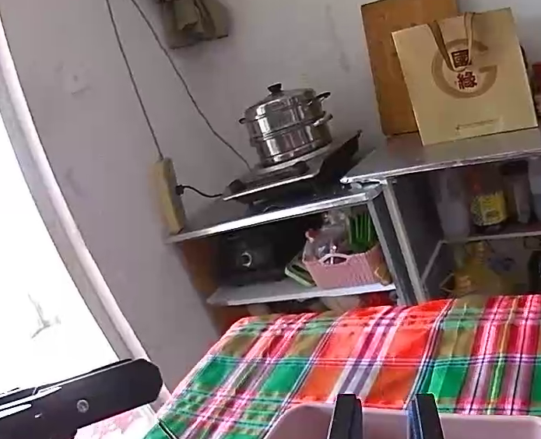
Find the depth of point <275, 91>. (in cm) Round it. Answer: 139 centimetres
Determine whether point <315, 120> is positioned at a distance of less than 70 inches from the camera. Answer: yep
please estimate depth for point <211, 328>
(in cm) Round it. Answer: 163 centimetres
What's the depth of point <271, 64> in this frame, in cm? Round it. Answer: 165 centimetres
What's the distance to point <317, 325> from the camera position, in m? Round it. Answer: 0.59 metres
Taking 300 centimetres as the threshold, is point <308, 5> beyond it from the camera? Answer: nope
